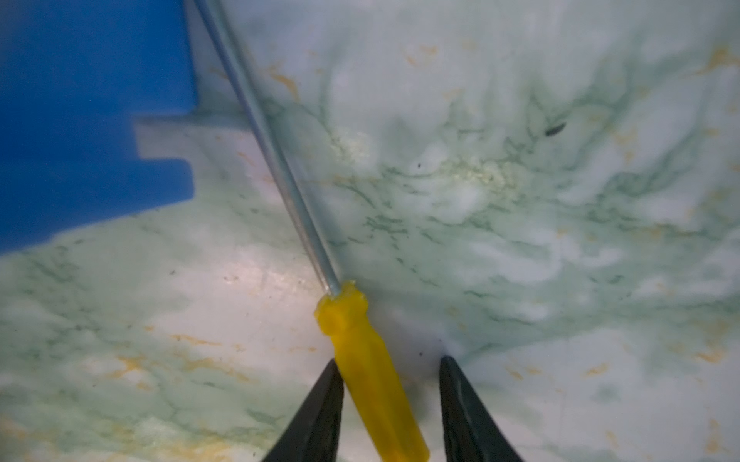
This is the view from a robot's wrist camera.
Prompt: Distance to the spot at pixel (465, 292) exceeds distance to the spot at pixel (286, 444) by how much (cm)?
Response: 3

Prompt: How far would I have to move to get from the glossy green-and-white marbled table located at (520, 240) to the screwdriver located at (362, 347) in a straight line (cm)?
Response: 6

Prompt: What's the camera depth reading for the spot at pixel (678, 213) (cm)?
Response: 8

